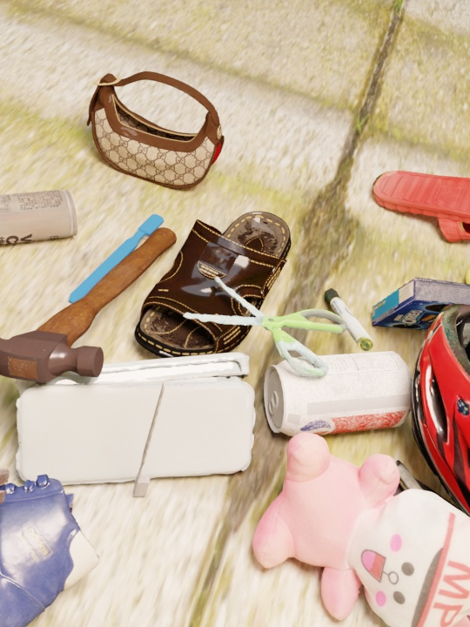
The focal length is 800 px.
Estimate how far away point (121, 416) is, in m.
0.670
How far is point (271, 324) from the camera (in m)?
0.774
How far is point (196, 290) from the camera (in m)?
0.840
